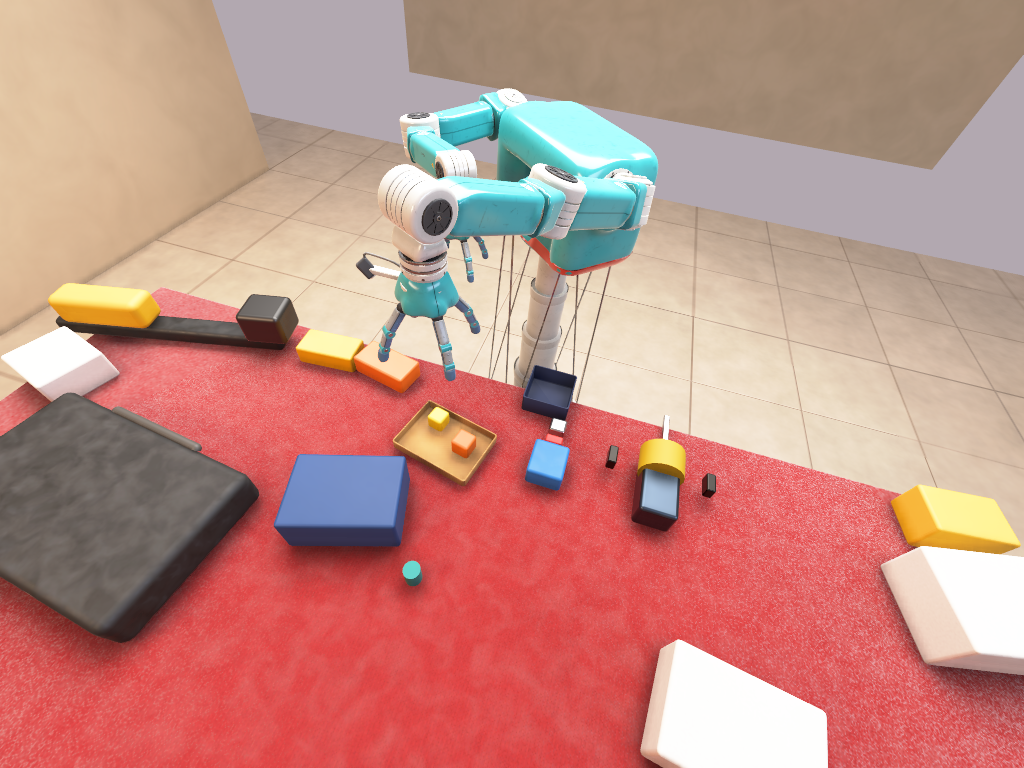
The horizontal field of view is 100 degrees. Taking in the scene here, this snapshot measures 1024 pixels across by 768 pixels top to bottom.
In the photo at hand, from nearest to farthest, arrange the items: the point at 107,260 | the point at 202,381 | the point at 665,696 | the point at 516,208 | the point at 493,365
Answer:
the point at 516,208 → the point at 665,696 → the point at 202,381 → the point at 493,365 → the point at 107,260

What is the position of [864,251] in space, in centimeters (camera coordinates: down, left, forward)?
(-109.5, -291.3, 358.1)

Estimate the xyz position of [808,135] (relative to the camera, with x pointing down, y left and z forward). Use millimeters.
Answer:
(-2868, -3423, 5003)

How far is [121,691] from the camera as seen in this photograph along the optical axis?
761 millimetres

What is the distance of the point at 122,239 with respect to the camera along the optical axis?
2740mm

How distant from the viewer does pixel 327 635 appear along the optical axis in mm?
839

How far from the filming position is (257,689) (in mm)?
777

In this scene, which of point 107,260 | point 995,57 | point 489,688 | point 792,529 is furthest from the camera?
point 995,57

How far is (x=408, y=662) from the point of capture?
2.694 feet

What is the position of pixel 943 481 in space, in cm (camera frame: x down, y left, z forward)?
(48.4, -214.3, 215.3)

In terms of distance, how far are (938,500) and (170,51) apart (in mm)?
4281

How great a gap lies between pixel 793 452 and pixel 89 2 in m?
4.340

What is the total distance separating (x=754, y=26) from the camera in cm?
448.5

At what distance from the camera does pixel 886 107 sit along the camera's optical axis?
4.638 metres

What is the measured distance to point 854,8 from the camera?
13.764 feet

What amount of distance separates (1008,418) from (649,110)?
183.14 inches

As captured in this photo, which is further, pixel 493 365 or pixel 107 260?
pixel 107 260

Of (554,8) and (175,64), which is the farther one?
(554,8)

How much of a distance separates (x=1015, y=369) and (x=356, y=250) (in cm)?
437.9

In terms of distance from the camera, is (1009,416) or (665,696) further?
(1009,416)

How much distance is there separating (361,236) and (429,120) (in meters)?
2.353

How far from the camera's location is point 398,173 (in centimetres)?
47.1

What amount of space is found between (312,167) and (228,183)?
710 millimetres
